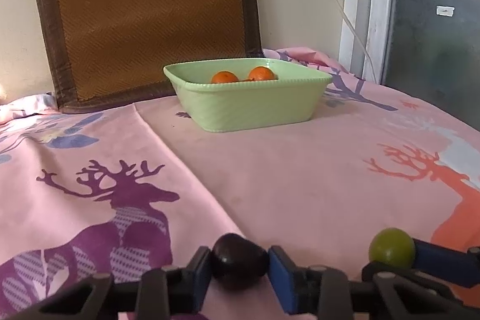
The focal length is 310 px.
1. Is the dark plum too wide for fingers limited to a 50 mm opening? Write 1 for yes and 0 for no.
0
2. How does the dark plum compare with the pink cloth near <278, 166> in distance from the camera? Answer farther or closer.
Closer
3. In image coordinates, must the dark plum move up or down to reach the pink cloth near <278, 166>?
Up
